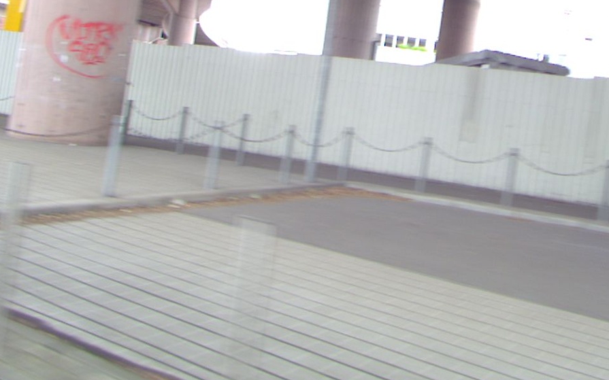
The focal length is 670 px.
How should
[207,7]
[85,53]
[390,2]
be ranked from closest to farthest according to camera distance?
1. [85,53]
2. [207,7]
3. [390,2]

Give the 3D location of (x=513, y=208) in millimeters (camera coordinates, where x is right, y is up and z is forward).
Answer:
(3549, -316, 11063)

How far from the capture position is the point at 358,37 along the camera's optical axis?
77.5ft

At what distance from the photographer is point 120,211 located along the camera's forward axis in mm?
7928

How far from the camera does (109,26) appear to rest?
1351cm

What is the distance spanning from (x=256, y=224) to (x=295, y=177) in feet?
14.4

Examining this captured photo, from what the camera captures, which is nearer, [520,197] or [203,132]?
[520,197]

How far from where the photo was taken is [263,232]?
757cm

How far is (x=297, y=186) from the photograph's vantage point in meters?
10.7

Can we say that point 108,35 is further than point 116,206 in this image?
Yes

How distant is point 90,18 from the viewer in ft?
43.6

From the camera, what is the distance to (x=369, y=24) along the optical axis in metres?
23.7

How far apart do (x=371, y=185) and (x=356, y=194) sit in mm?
1584

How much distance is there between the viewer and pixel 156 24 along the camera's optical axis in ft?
266

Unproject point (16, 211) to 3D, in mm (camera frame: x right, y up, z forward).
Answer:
(-2715, -182, 6998)

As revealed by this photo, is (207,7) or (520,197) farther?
(207,7)

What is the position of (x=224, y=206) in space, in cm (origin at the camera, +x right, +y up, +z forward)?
(-99, -19, 899)

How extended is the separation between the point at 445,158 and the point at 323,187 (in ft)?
14.9

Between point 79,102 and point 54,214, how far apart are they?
6617 millimetres

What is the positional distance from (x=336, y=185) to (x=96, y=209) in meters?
4.58

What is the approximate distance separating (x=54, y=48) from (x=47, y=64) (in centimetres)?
33

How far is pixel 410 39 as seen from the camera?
64.2 m

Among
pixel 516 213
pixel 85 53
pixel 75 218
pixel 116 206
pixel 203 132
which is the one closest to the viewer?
pixel 75 218
